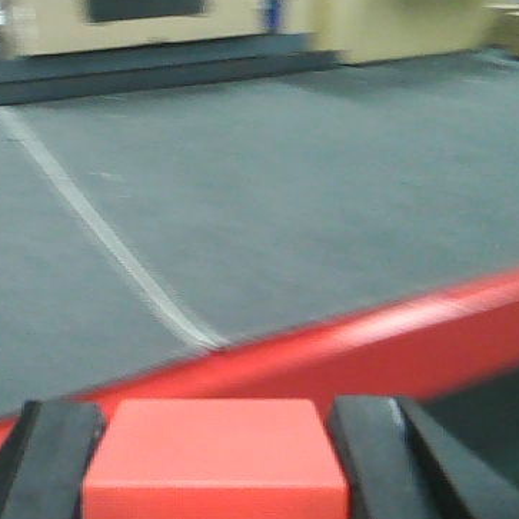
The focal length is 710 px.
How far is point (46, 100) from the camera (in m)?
1.324
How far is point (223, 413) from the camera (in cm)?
11.2
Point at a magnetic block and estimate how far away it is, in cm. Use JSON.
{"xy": [215, 499], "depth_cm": 9.2}
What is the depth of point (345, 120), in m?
1.218
